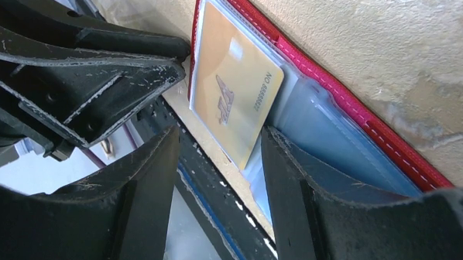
Does the dark red card holder @ [409, 160] have to move left or right to be centred horizontally in the picture?
Options: left | right
Answer: left
In camera terms, the target is the gold card @ [236, 81]: what left/right, up/down and forward/back move should the dark red card holder @ [409, 160] make to get there?
Options: right: 4.9 centimetres, down: 2.6 centimetres and forward: 5.4 centimetres | right: 4.9 centimetres, up: 2.6 centimetres and forward: 5.4 centimetres | left: 4.9 centimetres, up: 2.6 centimetres and forward: 5.4 centimetres | left: 4.9 centimetres, down: 2.6 centimetres and forward: 5.4 centimetres
Answer: left: 4.9 centimetres, up: 2.6 centimetres and forward: 5.4 centimetres
